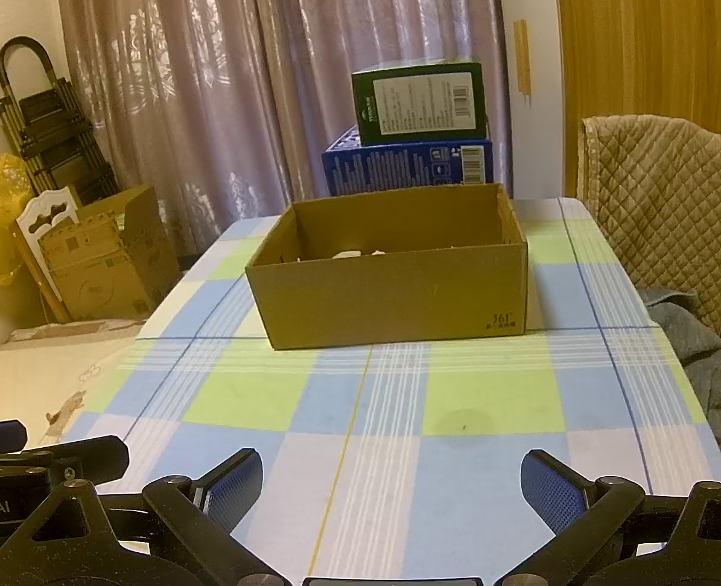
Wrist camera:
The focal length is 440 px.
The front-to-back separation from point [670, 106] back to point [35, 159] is 78 cm.
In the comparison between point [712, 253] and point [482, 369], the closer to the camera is point [482, 369].
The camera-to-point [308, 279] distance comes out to 53 cm.
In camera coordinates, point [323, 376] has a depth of 54 cm.
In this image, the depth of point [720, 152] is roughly 69 cm.
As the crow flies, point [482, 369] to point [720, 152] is 75 cm.
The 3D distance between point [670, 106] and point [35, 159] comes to 217 cm.
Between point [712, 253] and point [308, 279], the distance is 88 cm.
